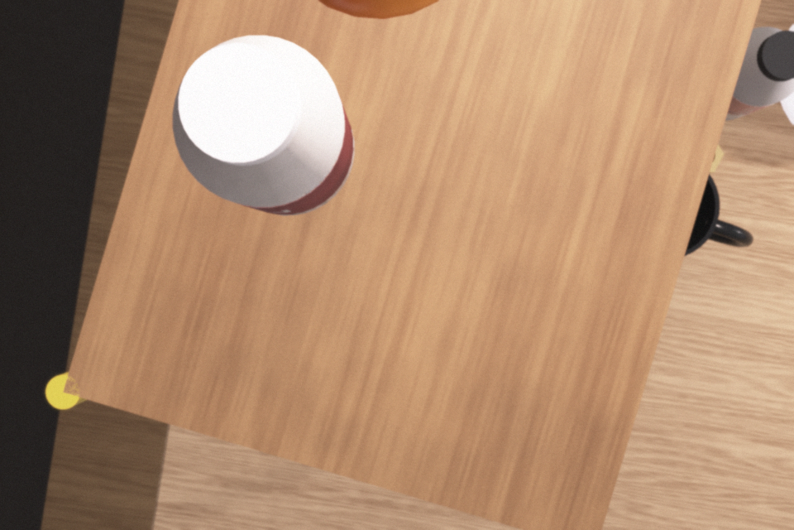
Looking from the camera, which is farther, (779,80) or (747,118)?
(747,118)

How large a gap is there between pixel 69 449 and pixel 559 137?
1.538m

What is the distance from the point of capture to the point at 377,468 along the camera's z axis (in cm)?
48.3

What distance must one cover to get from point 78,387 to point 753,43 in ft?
1.738

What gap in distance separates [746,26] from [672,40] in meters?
0.027

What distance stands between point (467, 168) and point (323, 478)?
531 millimetres

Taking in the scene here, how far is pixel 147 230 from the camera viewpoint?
1.583 feet

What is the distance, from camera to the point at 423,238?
482 millimetres

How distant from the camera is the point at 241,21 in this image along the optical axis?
482 mm

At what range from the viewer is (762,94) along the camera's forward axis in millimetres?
850

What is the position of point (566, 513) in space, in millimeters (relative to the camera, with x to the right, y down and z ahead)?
(62, 91, 483)

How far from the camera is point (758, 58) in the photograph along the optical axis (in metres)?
0.822

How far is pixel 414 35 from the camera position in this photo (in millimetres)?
482

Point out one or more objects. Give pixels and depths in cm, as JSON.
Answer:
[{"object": "bottle", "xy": [264, 126], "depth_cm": 33.4}]

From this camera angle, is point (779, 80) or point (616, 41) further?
point (779, 80)

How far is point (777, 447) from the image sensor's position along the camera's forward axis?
97.0cm

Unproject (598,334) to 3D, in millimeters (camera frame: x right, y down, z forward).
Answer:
(74, 26, 483)

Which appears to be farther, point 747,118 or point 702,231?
point 747,118
